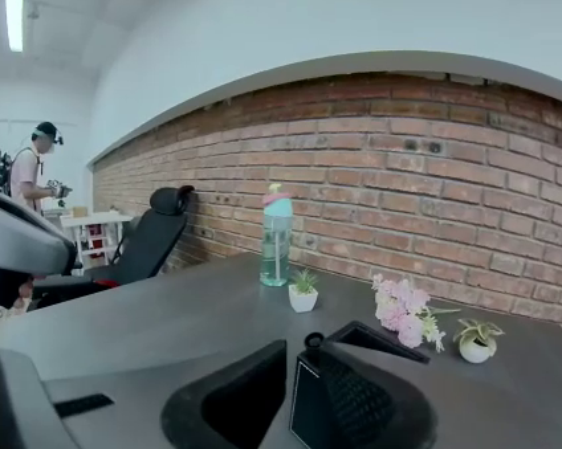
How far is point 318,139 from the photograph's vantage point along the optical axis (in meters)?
0.673

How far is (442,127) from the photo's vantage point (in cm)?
45.3

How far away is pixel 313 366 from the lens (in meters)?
0.129

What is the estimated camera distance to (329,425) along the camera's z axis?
0.111m

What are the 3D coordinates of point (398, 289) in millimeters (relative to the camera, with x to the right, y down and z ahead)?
(240, 131, 353)

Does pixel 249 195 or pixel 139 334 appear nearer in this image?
pixel 139 334

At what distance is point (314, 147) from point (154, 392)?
29.45 inches

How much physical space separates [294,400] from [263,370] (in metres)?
0.119

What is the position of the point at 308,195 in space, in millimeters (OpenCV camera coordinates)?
(95, -105, 706)

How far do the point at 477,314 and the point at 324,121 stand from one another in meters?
0.781

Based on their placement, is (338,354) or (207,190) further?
(207,190)

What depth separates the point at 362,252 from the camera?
1.991 ft

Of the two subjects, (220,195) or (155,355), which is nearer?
(155,355)

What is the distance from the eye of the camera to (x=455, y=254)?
44.9cm

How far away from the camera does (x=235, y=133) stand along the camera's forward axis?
88.8 cm

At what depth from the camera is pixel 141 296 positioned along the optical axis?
42.4cm

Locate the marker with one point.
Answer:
(313, 342)

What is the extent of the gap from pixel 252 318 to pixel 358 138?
603 millimetres
